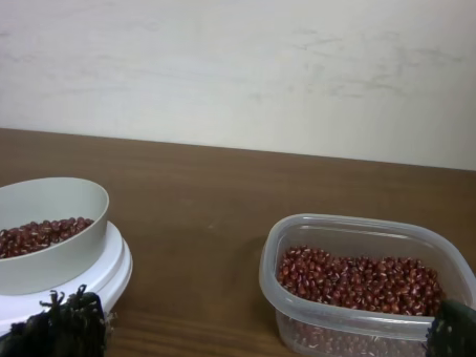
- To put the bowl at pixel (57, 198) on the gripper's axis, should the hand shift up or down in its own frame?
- down
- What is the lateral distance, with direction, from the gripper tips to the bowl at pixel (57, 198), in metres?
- 0.21 m left
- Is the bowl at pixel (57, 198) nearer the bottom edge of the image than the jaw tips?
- no
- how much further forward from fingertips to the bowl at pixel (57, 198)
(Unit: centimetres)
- 22 cm
